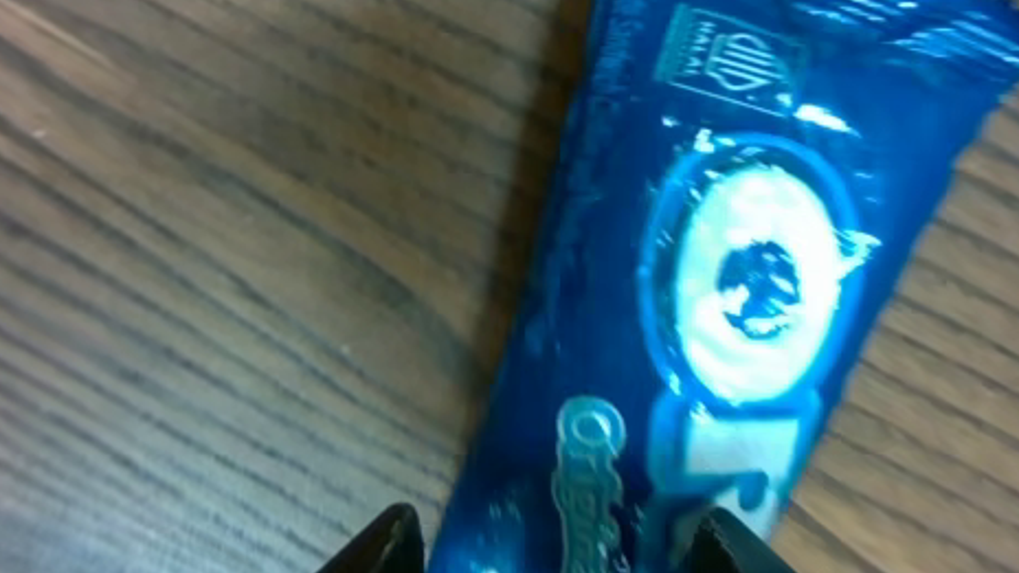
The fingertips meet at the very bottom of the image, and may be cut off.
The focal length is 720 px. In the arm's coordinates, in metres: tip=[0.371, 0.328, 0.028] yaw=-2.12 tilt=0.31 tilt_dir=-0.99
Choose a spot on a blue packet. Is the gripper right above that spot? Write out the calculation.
Blue packet: pixel (802, 64)
Where the gripper would land: (551, 546)
Error right in the picture ≈ 0.030 m
Error up in the picture ≈ 0.062 m
Picture right, in the arm's axes = (cos(yaw), sin(yaw)) = (cos(-2.12), sin(-2.12)) = (-0.522, -0.853)
Picture up, in the arm's axes = (-sin(yaw), cos(yaw)) = (0.853, -0.522)
Move = error right · picture right + error up · picture up = 0.030 · (-0.522, -0.853) + 0.062 · (0.853, -0.522) = (0.037, -0.058) m
Goal = tip + move = (0.371, 0.328) + (0.037, -0.058) = (0.408, 0.270) m
Distance to move = √(0.037² + (-0.058)²) = 0.069 m
Lined up (within 0.02 m)? 0.069 ≥ 0.02, so no
